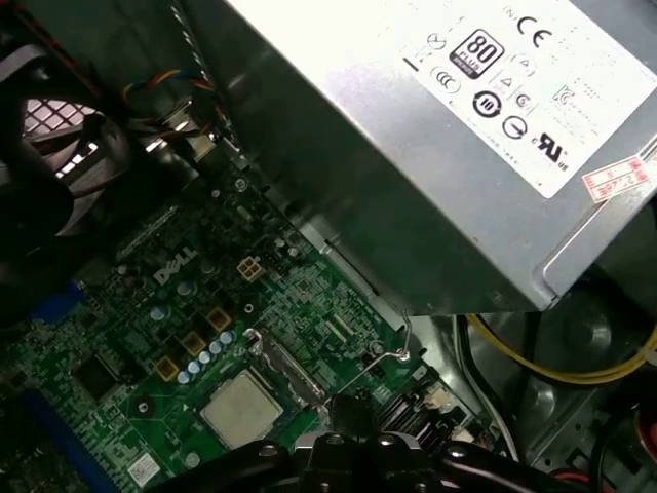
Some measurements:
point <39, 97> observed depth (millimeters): 100
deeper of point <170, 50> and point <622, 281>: point <622, 281>
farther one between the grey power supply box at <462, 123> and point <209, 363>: point <209, 363>
